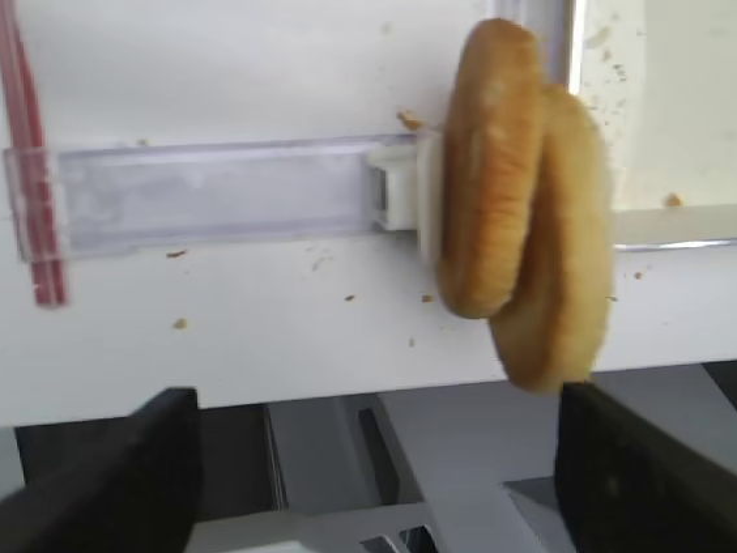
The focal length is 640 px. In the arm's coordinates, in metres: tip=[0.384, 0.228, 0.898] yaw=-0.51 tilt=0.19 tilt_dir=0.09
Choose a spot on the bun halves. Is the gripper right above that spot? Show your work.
Bun halves: at (519, 196)
Spot straight below the gripper: (321, 267)
Offset right in the picture ~ 0.042 m
Offset up in the picture ~ 0.038 m
Picture right, in the arm's axes = (cos(yaw), sin(yaw)) = (cos(-0.51), sin(-0.51)) = (0.873, -0.488)
Picture up, in the arm's axes = (-sin(yaw), cos(yaw)) = (0.488, 0.873)
Move = offset right * picture right + offset up * picture up = 0.042 * (0.873, -0.488) + 0.038 * (0.488, 0.873) = (0.055, 0.013) m
New position = tip + move = (0.384, 0.228) + (0.055, 0.013) = (0.439, 0.241) m
Distance to move = sqrt(0.055**2 + 0.013**2) = 0.057 m
Lined up (within 0.02 m)? 0.057 >= 0.02, so no
